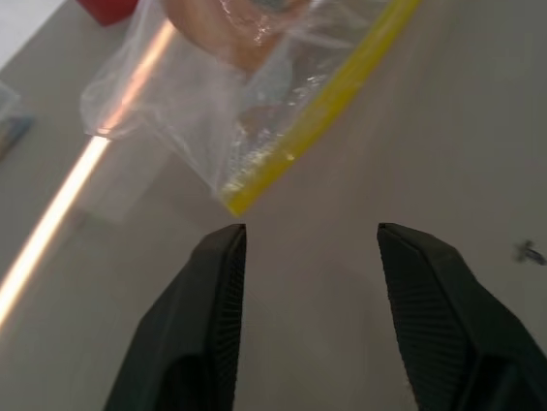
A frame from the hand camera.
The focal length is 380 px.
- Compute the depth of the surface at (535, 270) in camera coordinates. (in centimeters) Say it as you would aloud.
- Eleven centimetres
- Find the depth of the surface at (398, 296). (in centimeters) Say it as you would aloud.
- Nine centimetres
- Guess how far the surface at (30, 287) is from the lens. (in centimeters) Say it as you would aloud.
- Twenty-three centimetres
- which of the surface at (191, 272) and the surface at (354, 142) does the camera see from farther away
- The surface at (354, 142)
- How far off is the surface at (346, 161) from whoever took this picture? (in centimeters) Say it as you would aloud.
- Sixteen centimetres
